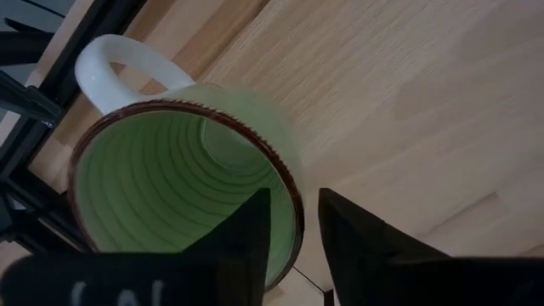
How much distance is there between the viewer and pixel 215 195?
15.8 cm

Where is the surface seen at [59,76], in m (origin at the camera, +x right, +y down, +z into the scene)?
(-0.172, -0.063, 0.218)

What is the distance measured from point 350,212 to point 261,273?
32 millimetres

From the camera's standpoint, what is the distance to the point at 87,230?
103 millimetres

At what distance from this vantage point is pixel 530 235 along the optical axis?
9.68 inches

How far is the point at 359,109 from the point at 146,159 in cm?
13.1

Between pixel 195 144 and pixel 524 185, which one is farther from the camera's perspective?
pixel 524 185

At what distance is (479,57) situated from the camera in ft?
0.523

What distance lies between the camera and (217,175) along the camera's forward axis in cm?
17.1

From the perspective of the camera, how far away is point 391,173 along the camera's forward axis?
0.195 m

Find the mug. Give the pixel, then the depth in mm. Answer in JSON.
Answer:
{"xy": [178, 187], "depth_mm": 146}

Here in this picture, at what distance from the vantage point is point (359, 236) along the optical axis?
69 mm

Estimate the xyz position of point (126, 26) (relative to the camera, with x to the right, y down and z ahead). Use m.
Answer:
(-0.112, -0.097, 0.206)

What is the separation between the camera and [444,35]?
6.20 inches

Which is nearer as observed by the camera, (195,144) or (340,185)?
(195,144)

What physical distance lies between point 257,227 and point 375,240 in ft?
0.099

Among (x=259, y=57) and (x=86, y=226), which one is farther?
(x=259, y=57)

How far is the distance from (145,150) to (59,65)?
0.155 meters
